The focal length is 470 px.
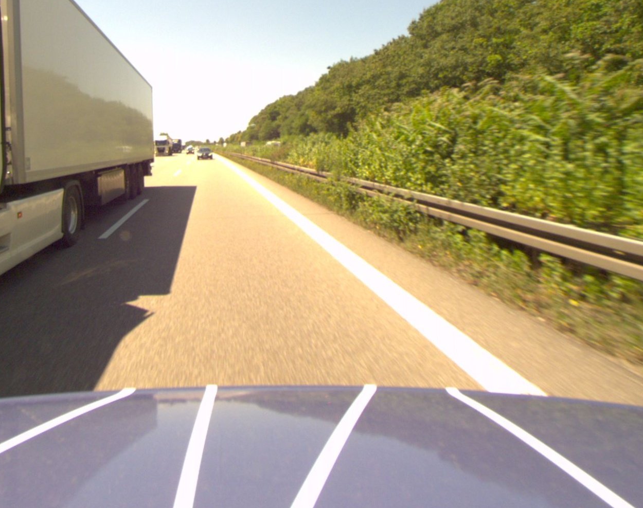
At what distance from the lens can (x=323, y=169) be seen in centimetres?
1303

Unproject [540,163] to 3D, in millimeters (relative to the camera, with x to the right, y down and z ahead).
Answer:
(2394, -1081, 5930)

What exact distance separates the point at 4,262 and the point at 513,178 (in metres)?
5.91

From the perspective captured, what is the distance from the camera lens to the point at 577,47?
3532 centimetres

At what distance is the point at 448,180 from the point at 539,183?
1.73 metres

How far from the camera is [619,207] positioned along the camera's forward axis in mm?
4983

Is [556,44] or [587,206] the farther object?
[556,44]

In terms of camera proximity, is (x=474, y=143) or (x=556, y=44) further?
(x=556, y=44)

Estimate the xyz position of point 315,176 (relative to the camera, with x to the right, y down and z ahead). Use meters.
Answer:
(-0.25, -2.30, 14.16)

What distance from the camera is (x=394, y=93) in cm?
7209

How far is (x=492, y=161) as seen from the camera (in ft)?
21.0

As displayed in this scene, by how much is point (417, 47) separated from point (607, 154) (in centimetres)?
6238

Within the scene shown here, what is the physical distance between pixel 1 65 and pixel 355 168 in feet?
25.7

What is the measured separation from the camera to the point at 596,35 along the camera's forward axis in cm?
3562

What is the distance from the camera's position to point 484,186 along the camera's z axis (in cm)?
640

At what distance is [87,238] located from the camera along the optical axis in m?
8.14

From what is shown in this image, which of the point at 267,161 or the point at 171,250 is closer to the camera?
the point at 171,250

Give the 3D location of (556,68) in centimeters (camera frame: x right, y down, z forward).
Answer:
(1666, -1371, 3691)

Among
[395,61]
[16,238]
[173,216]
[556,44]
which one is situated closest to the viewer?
[16,238]

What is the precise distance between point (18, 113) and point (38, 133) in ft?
2.08

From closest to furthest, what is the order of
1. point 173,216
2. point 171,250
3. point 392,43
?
1. point 171,250
2. point 173,216
3. point 392,43

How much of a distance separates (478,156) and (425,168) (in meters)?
0.96

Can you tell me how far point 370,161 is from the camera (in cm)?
907
